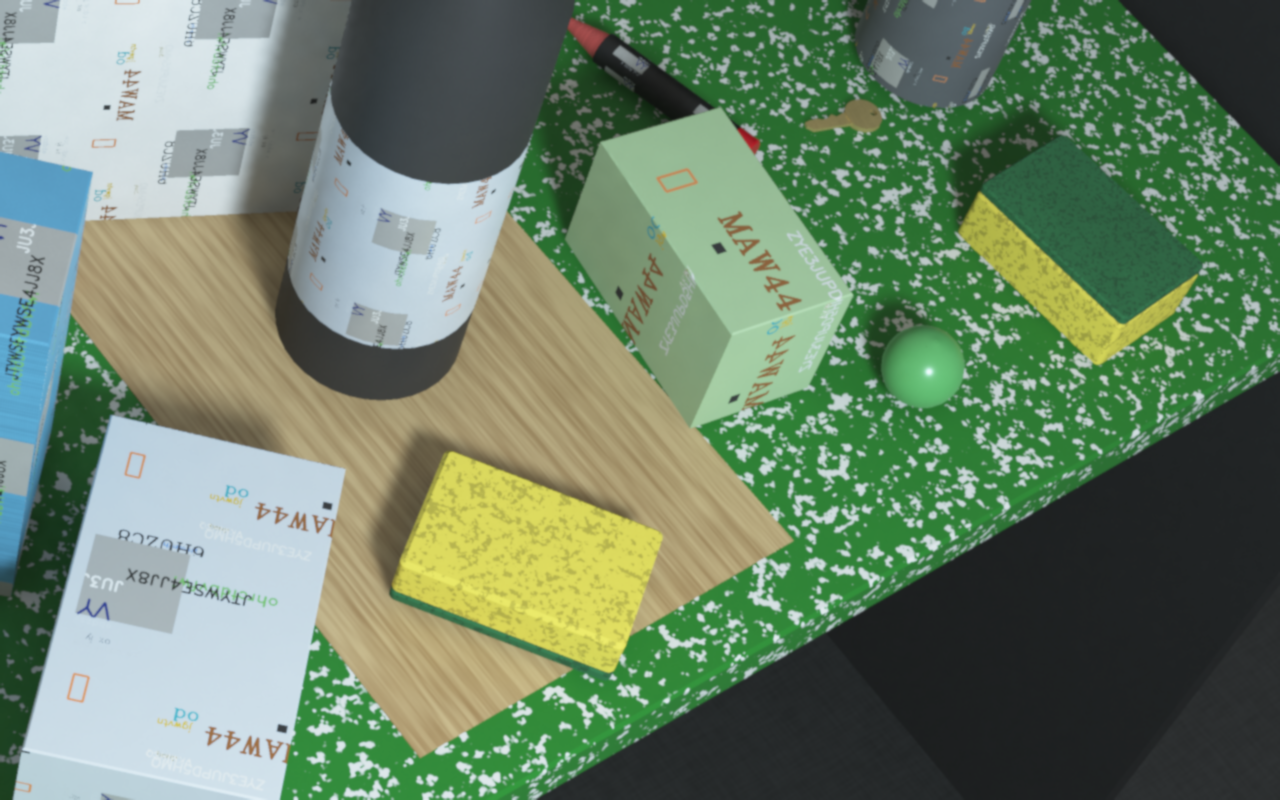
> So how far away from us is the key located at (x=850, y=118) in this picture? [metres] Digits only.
1.54
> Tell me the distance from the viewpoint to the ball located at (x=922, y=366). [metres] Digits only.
1.41
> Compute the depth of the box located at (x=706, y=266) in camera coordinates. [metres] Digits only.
1.36
